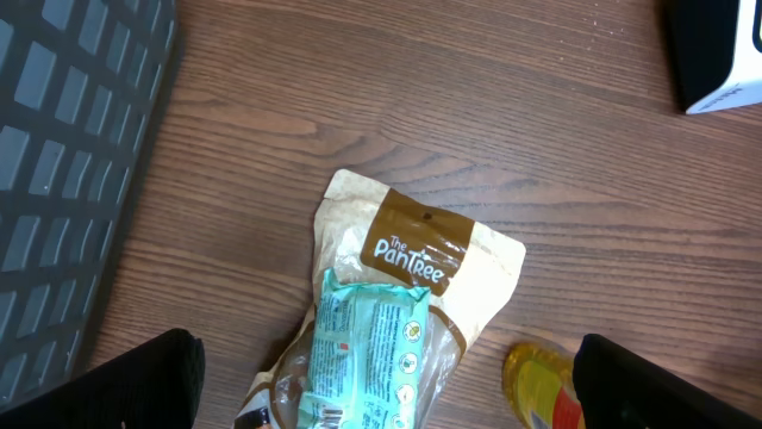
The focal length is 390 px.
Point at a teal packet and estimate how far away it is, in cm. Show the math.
Pixel: (366, 362)
Opposite edges: (312, 348), (421, 363)
Apparent span = sqrt((421 - 312)**2 + (363 - 348)**2) = 110 px
True span ~ 7.1 cm
Depth = focal length * true span / apparent span = 390 * 7.1 / 110 = 25.2 cm
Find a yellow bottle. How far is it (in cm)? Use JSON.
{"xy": [538, 386], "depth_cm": 25.3}
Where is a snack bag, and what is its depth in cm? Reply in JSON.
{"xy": [389, 240], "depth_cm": 27.1}
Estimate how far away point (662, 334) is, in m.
0.32
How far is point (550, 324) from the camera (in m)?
0.31
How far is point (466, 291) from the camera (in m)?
0.27
